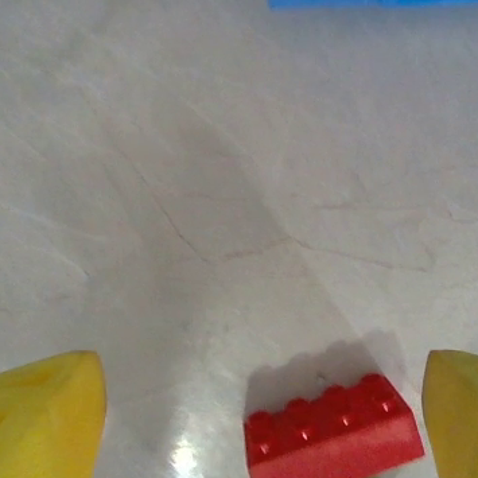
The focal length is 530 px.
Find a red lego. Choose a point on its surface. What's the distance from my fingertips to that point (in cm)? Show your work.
Where the fingertips would meet: pixel (263, 379), depth: about 9.3 cm
Red lego: pixel (334, 436), depth: about 19.1 cm
Ahead = object depth - fingertip depth = 19.1 - 9.3 = 9.8 cm
Right of the fingertips: about 2.7 cm
Down from the fingertips: about 5.8 cm
Straight-line distance = sqrt(ahead^2 + right^2 + down^2) = sqrt(9.8^2 + 2.7^2 + 5.8^2) = 11.7 cm
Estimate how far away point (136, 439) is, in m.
0.216
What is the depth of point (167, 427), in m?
0.217
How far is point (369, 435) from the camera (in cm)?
19.1
